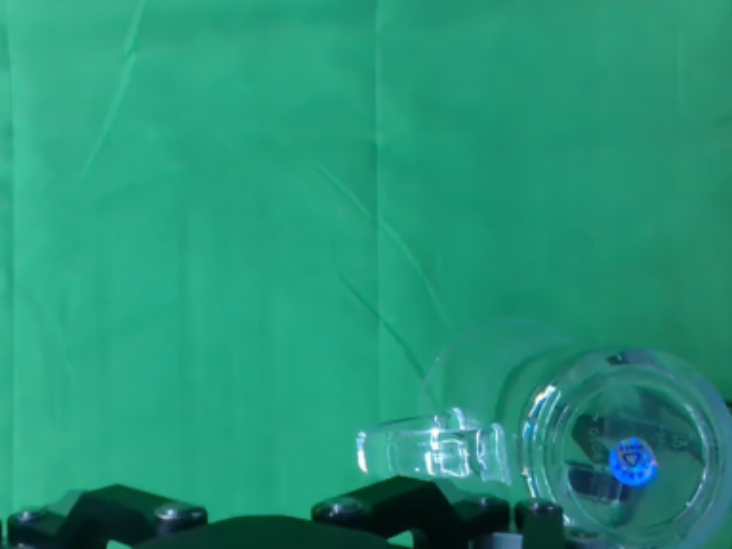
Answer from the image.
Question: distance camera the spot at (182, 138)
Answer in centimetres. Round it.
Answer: 42 cm.

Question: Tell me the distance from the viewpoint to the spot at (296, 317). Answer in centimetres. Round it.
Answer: 43 cm, roughly.

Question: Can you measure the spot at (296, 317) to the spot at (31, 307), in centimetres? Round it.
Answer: Straight line: 13 cm.

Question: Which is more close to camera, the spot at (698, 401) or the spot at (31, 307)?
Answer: The spot at (698, 401) is closer.

